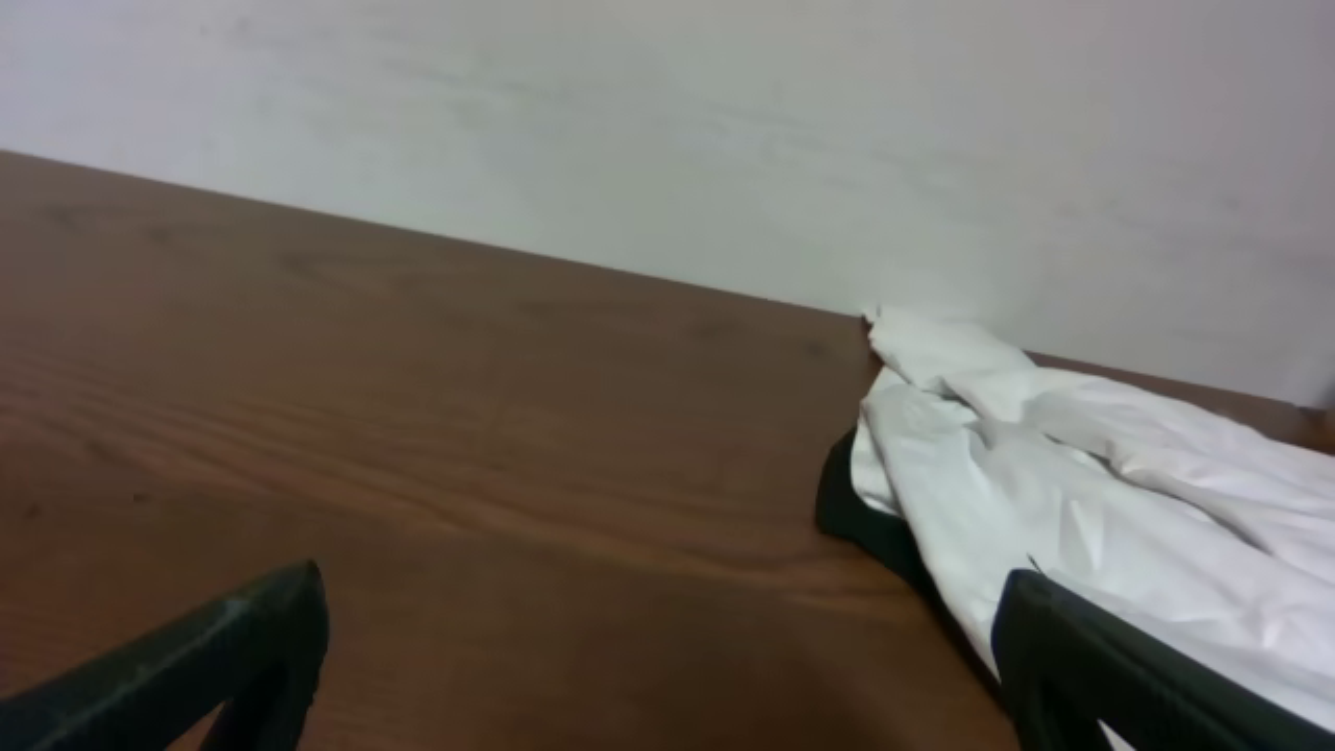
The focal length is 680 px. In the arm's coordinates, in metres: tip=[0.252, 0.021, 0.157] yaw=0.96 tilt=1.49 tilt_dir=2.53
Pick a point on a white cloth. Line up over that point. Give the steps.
White cloth: pixel (1179, 533)
Where the gripper would land: below the image
Gap right in the image ≈ 0.234 m
Gap up in the image ≈ 0.155 m
Image right, in the arm's axes = (cos(yaw), sin(yaw)) = (cos(0.96), sin(0.96)) = (0.574, 0.819)
Image up, in the arm's axes = (-sin(yaw), cos(yaw)) = (-0.819, 0.574)
Move = gap right * image right + gap up * image up = 0.234 * (0.574, 0.819) + 0.155 * (-0.819, 0.574) = (0.007, 0.281) m
New position = tip + move = (0.252, 0.021) + (0.007, 0.281) = (0.259, 0.302) m
Distance to move = sqrt(0.007^2 + 0.281^2) = 0.281 m
Already lined up (within 0.02 m)? 0.281 >= 0.02, so no
